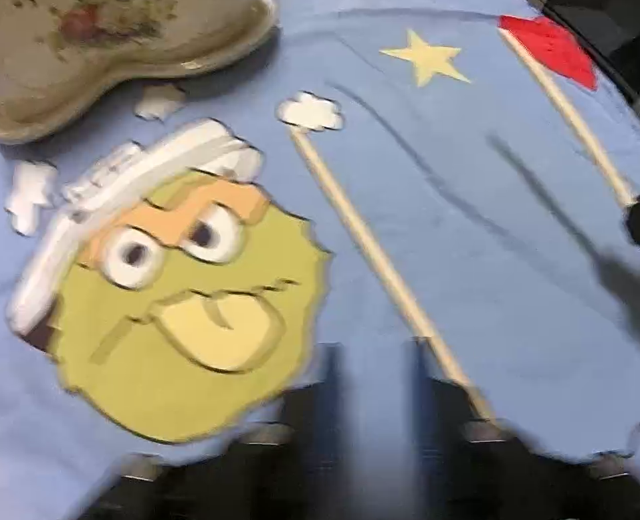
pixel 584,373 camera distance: 5 inches
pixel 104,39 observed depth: 6 inches
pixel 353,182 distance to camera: 7 inches
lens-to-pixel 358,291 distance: 6 inches
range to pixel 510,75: 8 inches
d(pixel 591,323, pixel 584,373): 1 inch
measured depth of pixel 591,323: 6 inches
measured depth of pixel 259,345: 6 inches
